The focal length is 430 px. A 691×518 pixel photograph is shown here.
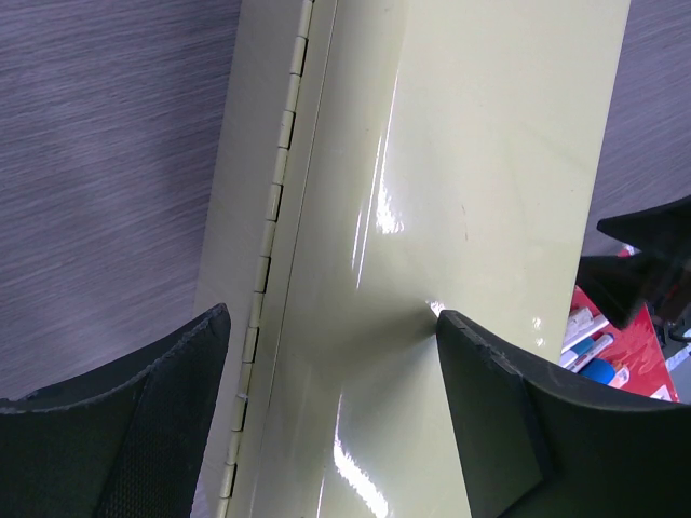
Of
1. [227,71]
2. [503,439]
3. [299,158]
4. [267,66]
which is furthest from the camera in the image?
[227,71]

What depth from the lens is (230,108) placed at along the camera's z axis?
0.901 feet

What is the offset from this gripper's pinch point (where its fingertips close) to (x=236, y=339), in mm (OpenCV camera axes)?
(-38, 11, 9)

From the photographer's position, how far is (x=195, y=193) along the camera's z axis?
29.4 cm

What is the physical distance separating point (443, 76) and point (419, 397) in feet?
0.362

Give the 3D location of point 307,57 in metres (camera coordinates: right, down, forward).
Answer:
(-0.013, -0.067, 0.138)

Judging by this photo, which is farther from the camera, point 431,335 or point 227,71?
point 227,71

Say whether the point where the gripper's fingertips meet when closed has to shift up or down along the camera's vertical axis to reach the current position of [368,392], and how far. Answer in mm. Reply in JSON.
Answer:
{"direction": "down", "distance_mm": 25}

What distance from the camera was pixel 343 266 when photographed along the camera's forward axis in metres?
0.132

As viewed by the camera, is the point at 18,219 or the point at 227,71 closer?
the point at 18,219

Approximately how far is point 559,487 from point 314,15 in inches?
5.63

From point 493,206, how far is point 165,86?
23.1 cm

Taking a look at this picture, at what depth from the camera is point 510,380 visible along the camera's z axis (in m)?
0.088

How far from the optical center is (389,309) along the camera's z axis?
14.1 centimetres

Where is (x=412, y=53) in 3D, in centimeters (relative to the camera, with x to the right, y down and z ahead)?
(2.1, -6.4, 13.0)

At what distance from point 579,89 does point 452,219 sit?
90 mm

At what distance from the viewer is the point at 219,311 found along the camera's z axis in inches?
5.46

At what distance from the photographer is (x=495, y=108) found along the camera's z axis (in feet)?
0.497

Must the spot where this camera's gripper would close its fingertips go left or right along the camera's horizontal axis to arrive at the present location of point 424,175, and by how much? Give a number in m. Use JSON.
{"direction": "right", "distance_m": 0.029}

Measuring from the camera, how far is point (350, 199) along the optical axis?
0.130 metres

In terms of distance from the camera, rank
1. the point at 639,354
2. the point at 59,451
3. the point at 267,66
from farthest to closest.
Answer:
1. the point at 639,354
2. the point at 267,66
3. the point at 59,451

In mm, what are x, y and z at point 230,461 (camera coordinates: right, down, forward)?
(-41, 71, 148)

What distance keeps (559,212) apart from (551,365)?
109 millimetres

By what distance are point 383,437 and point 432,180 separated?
0.089 meters

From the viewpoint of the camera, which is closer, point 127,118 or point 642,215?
point 127,118

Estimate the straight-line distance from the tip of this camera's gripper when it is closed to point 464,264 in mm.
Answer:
50

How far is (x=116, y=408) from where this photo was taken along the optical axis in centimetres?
7.1
